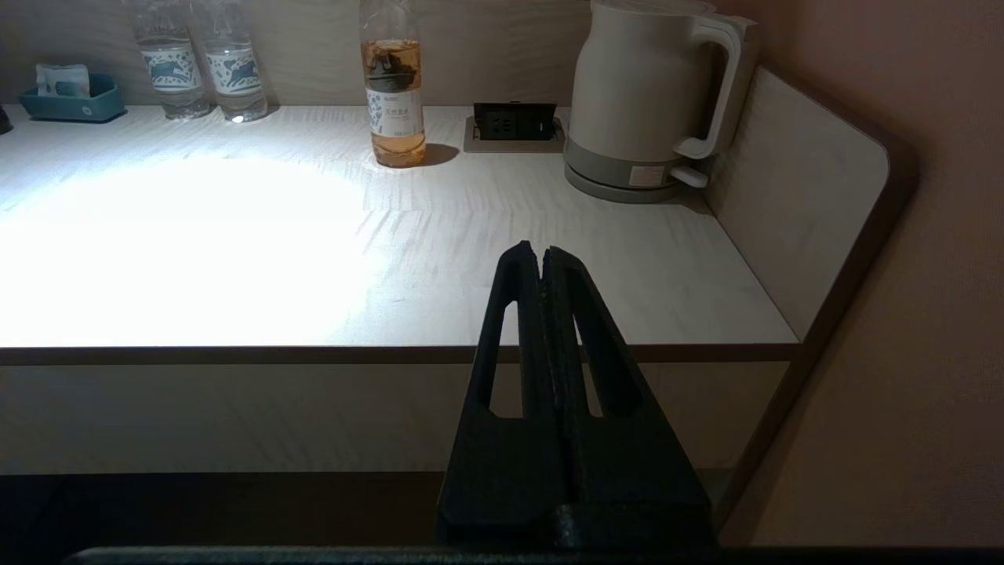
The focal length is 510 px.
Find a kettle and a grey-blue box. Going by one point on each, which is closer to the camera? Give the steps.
Kettle: pixel (643, 67), depth ≈ 47.5 cm
Grey-blue box: pixel (71, 108), depth ≈ 70.5 cm
Compare the depths: 47.5 < 70.5
Answer: kettle
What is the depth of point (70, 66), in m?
0.710
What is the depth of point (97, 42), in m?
0.722
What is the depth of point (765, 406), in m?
0.441
